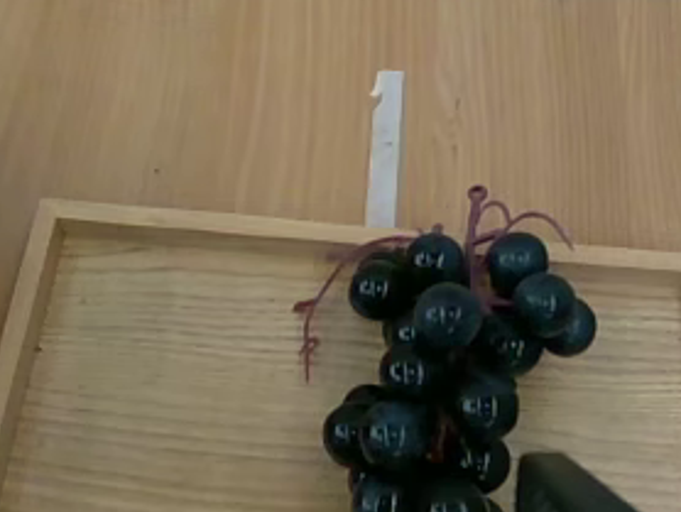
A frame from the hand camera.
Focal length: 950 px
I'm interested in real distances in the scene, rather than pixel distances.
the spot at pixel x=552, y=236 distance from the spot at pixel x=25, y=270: 20 centimetres
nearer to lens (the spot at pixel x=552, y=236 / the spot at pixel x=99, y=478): the spot at pixel x=99, y=478
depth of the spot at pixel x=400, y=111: 41 centimetres
